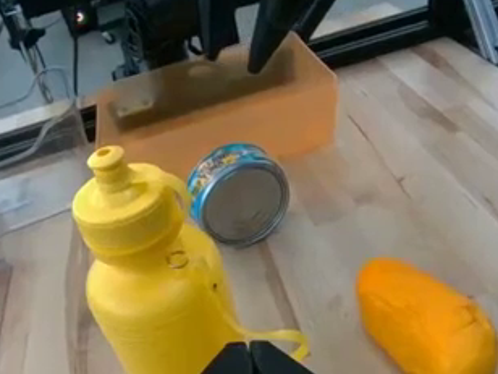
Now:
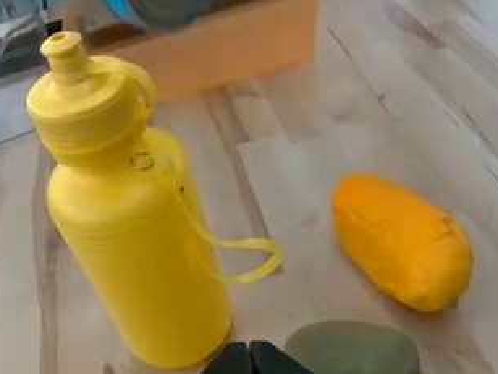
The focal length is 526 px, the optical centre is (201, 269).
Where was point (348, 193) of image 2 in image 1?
[372, 278]
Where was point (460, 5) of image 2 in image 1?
[472, 91]
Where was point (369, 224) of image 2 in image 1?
[394, 310]
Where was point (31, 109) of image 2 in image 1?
[76, 214]
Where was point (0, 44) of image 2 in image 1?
[39, 134]
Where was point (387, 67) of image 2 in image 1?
[405, 150]
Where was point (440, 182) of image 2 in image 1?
[462, 264]
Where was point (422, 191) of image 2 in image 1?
[445, 274]
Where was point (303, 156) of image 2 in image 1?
[326, 237]
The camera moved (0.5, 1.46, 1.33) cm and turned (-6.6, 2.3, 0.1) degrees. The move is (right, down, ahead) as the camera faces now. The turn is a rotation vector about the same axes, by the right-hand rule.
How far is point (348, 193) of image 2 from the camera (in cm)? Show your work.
Same point in image 1: (372, 278)
Lens distortion: small
With the camera's turn undone = (372, 278) rotated by (6.6, -2.3, -0.1) degrees = (350, 217)
Shift in y = 217 - 193 = 24 px
Pixels from centre = 217 - 269 = -52 px
Depth = (focal length · move down - pixels from centre · move ahead) / shift = (526 · 1.46 - (-52) · 1.33) / 24 = (767.96 - (-69.16)) / 24 = 837.12 / 24 = 34.9 cm
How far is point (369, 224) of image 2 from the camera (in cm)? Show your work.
Same point in image 1: (394, 310)
Lens distortion: small
With the camera's turn undone = (394, 310) rotated by (6.6, -2.3, -0.1) degrees = (370, 249)
Shift in y = 249 - 224 = 25 px
Pixels from centre = 249 - 269 = -20 px
Depth = (focal length · move down - pixels from centre · move ahead) / shift = (526 · 1.46 - (-20) · 1.33) / 25 = (767.96 - (-26.6)) / 25 = 794.56 / 25 = 31.8 cm
